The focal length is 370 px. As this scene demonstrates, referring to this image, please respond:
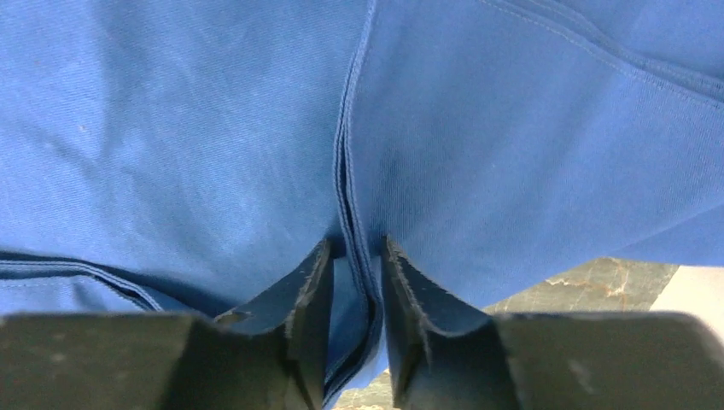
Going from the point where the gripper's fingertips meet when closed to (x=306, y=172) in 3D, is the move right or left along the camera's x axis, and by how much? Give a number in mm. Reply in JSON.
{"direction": "left", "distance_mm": 18}

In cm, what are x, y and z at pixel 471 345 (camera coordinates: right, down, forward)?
(1.2, 1.5, 3.9)

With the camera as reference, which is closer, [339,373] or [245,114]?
[245,114]

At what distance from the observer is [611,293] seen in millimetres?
210

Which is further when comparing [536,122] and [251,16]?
[536,122]

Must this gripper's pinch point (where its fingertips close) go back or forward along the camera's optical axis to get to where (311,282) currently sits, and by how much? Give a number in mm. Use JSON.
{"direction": "back", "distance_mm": 53}

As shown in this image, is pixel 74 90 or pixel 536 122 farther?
pixel 536 122

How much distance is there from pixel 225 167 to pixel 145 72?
0.039 m

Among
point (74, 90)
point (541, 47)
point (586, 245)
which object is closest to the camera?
point (74, 90)

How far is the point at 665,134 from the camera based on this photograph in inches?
6.22

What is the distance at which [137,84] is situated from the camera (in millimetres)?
118

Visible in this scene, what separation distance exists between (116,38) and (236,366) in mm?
117

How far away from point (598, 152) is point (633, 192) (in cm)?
2.9

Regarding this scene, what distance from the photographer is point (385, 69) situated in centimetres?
12.7

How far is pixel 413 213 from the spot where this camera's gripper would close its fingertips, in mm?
27

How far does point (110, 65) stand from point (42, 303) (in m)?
0.097

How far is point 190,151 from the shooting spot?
13.0 cm

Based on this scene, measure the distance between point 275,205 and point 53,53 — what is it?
0.082 m

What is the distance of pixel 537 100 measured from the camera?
0.472 feet

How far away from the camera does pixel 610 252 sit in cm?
18.2

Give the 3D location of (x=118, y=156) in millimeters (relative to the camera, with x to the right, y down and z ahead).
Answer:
(-83, -17, 125)

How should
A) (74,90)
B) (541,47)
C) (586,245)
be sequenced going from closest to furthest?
(74,90)
(541,47)
(586,245)

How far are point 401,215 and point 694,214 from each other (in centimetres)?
14.8

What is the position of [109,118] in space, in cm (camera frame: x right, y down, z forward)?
(-8.2, -2.9, 12.0)

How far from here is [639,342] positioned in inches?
1.24

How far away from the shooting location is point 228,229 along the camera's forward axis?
0.466 ft

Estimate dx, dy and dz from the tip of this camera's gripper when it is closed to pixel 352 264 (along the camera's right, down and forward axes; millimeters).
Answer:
(-2, 7, 0)
